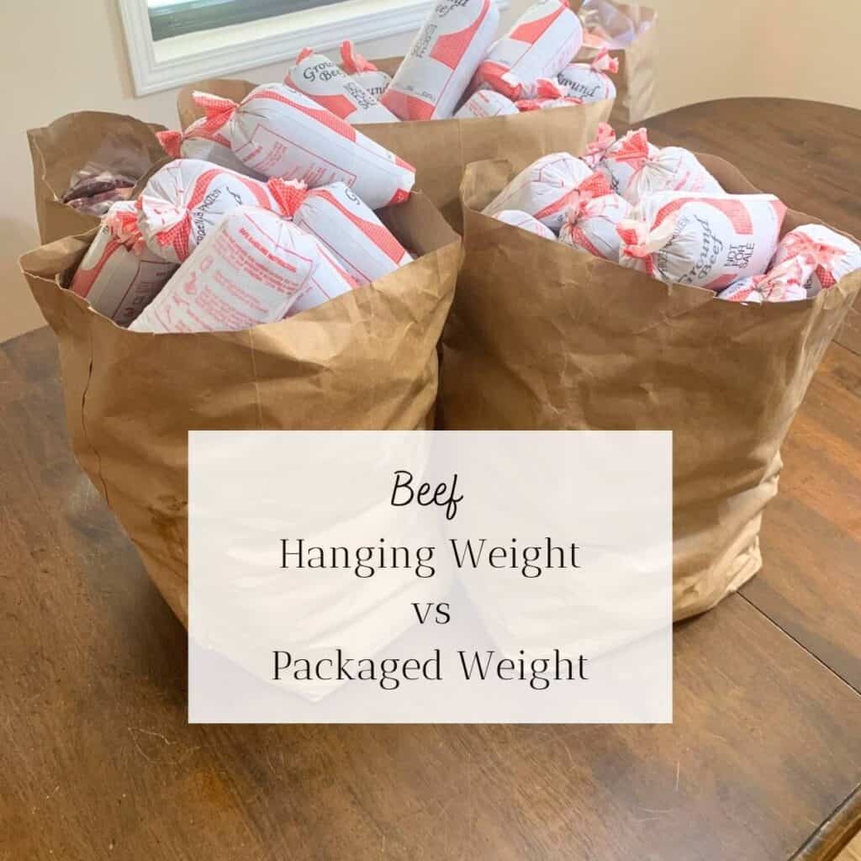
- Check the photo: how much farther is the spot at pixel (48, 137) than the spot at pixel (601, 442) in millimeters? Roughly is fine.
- 242mm.
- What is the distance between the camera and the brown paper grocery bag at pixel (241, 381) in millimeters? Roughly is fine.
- 1015mm.
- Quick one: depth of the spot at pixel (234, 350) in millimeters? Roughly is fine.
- 994mm.
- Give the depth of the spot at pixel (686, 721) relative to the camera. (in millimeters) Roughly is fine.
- 1146mm.
